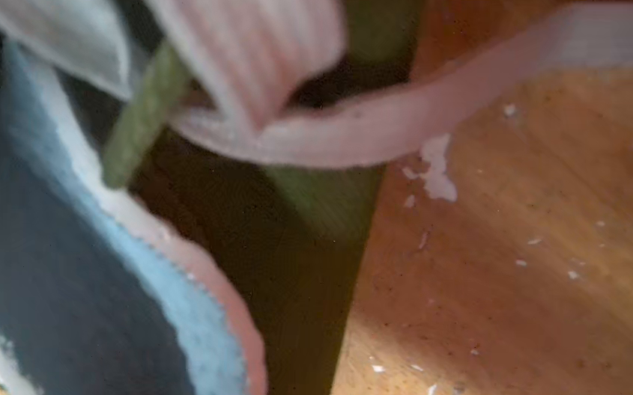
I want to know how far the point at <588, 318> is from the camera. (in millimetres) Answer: approximately 160 mm
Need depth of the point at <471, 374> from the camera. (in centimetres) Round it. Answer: approximately 17 cm
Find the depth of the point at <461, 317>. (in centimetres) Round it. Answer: approximately 16 cm
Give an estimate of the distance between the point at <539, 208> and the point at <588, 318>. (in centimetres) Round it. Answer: approximately 3 cm
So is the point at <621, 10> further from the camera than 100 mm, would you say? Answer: yes
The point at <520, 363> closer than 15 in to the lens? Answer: yes
